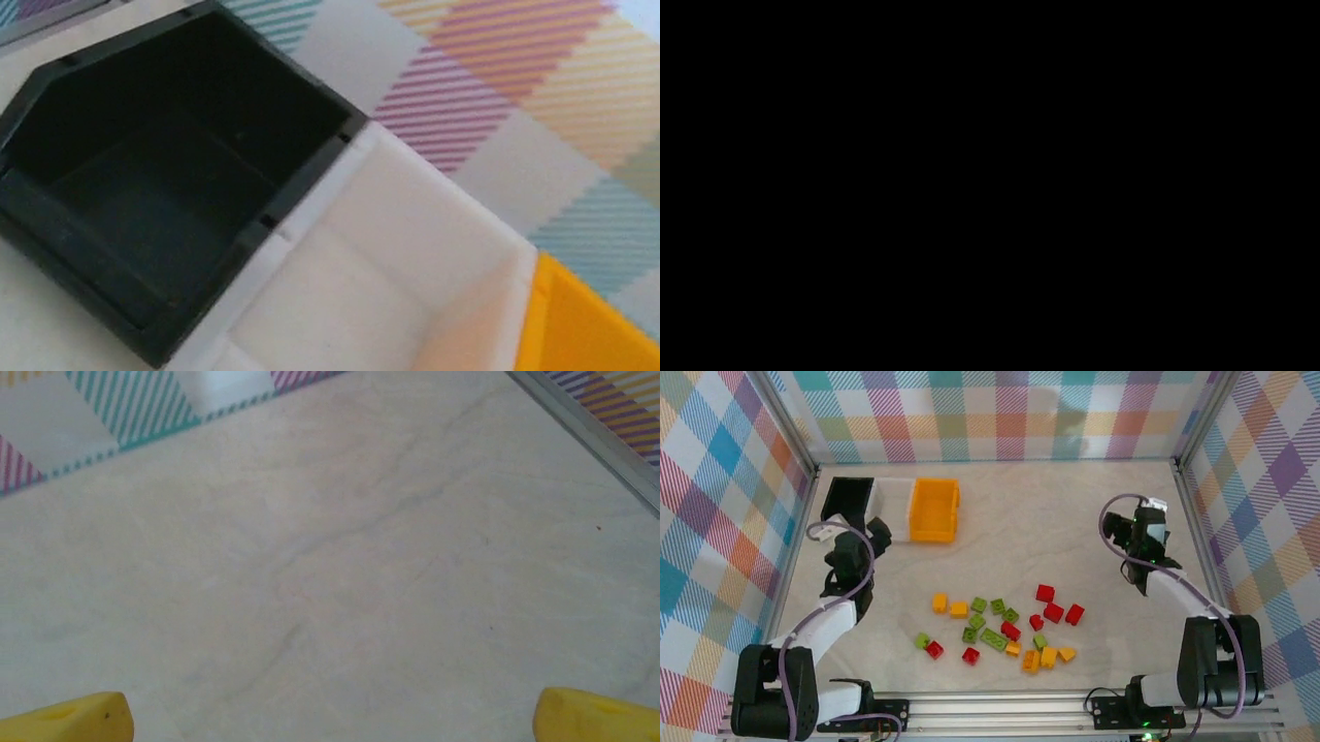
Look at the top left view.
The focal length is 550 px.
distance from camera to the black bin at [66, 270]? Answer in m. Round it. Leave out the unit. 0.24
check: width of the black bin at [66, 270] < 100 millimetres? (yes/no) No
